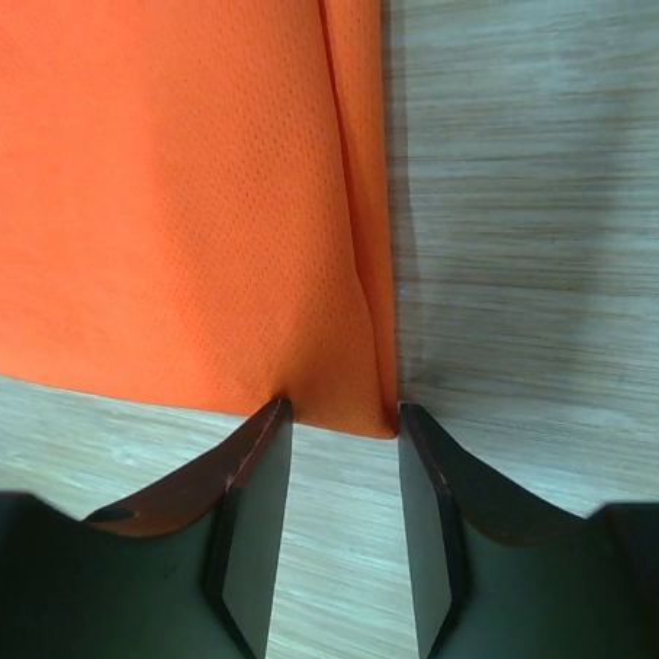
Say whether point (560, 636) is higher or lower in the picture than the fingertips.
Lower
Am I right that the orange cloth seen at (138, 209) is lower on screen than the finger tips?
No
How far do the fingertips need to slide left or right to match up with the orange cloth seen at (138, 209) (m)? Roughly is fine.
Left by 0.05 m
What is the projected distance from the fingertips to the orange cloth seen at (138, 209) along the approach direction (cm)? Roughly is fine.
Approx. 4 cm
